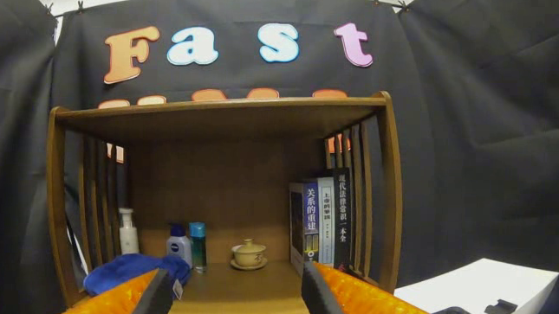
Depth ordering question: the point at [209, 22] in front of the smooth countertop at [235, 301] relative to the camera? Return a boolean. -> false
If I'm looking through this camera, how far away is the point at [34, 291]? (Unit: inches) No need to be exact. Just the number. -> 30
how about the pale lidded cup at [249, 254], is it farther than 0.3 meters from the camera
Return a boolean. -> true
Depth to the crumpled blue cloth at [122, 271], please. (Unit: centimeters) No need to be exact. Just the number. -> 47
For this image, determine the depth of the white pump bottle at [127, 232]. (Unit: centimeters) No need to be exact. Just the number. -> 61
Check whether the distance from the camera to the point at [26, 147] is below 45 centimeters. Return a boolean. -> false
